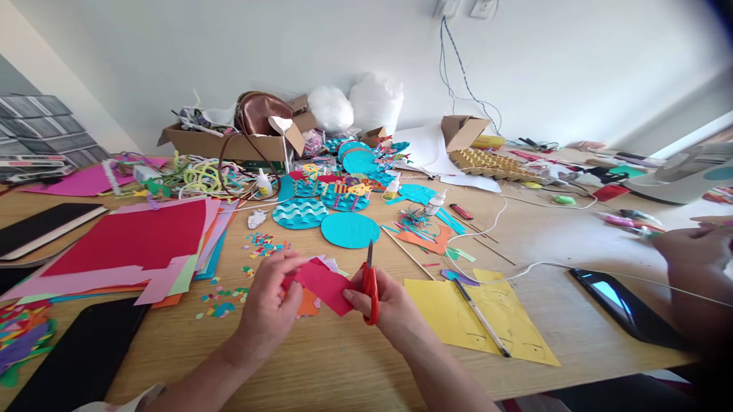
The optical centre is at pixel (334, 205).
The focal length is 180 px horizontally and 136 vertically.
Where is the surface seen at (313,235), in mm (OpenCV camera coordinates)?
(-49, 92, 416)

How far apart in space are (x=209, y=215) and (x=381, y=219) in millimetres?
428

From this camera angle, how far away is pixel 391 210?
522 mm

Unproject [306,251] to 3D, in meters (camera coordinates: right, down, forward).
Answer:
(-0.060, 0.128, 0.374)

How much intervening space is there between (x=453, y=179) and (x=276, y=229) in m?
0.725

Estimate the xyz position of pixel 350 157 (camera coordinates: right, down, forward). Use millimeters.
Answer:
(59, -243, 695)

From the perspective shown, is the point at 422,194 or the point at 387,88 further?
the point at 387,88

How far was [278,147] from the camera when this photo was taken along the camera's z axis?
0.531m

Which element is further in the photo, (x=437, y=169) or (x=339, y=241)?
(x=437, y=169)

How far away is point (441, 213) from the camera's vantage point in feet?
1.718

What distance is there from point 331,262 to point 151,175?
577 millimetres

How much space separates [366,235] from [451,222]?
25.9 centimetres

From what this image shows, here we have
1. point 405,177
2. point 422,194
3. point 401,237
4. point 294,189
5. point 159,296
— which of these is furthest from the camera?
point 405,177

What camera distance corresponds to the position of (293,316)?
0.190 m

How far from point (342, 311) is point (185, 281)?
269 millimetres

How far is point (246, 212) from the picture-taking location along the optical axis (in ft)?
1.517

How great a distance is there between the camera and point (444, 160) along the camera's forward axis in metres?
0.846

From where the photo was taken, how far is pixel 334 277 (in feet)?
0.765

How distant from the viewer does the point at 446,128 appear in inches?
36.00

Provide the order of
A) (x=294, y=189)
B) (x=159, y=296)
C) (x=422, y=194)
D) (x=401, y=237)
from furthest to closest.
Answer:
(x=422, y=194) > (x=294, y=189) > (x=401, y=237) > (x=159, y=296)

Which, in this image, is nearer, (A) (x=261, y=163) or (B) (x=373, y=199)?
(B) (x=373, y=199)

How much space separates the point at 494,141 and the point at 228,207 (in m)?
1.515

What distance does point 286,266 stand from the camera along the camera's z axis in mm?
198
